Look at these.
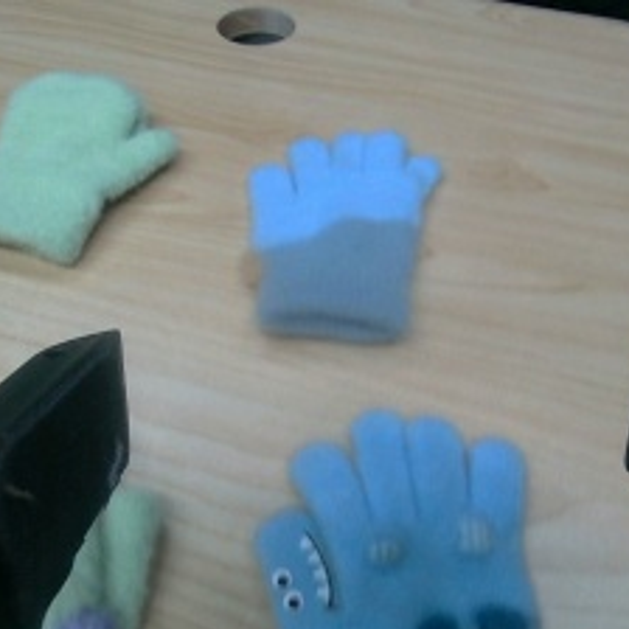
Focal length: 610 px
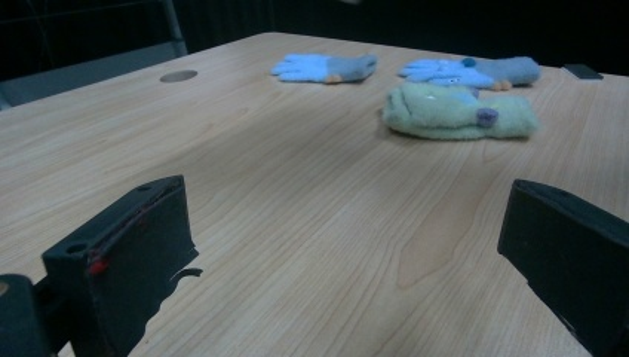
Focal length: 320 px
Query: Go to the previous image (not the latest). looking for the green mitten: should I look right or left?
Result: Left.
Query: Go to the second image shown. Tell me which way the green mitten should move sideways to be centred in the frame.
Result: Left.
